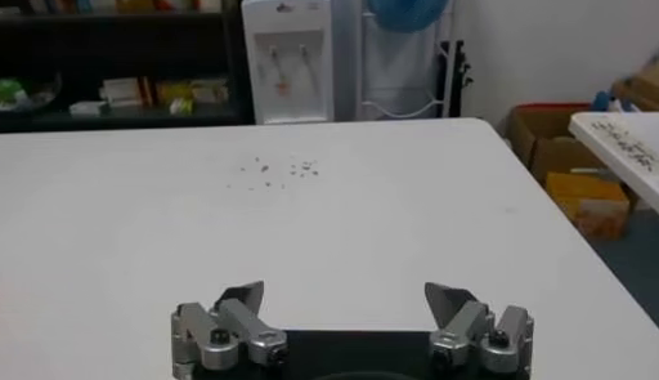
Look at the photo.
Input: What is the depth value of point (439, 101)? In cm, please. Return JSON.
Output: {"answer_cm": 177}
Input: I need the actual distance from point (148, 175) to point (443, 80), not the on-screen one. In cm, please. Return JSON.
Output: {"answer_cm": 145}
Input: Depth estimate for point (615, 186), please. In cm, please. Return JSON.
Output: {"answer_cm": 157}
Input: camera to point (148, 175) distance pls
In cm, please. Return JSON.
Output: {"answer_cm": 56}
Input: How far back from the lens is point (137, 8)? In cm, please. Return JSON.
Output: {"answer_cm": 161}
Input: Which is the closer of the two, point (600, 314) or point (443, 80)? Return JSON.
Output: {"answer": "point (600, 314)"}
